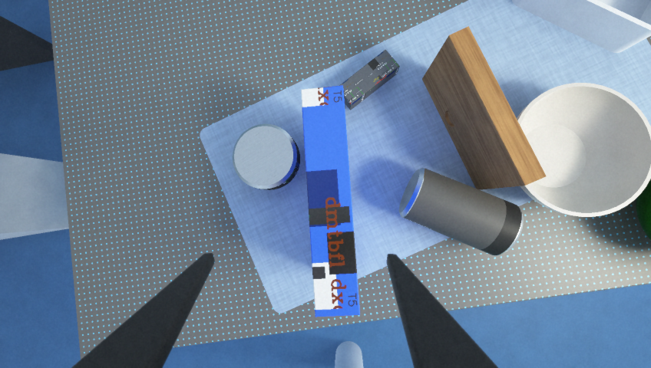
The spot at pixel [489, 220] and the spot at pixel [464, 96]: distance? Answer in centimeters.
13.7
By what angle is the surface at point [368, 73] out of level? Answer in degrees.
0
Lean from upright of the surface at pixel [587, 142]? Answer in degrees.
52
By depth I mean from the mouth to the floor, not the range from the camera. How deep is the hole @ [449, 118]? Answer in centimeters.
0.4
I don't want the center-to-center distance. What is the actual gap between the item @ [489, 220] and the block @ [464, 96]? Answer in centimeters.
0.6
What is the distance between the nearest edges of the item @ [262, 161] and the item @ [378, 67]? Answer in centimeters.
8.7
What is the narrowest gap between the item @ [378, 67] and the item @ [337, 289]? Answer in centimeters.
2.7
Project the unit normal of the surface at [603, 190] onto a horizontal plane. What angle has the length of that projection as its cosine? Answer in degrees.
36
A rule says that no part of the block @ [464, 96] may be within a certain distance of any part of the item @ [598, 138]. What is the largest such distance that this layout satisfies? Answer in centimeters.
0.6
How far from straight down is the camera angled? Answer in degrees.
5
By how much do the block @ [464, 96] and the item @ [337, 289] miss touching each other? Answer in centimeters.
12.5
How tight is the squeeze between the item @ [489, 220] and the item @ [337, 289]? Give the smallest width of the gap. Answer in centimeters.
6.0
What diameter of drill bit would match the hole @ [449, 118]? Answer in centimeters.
2.2
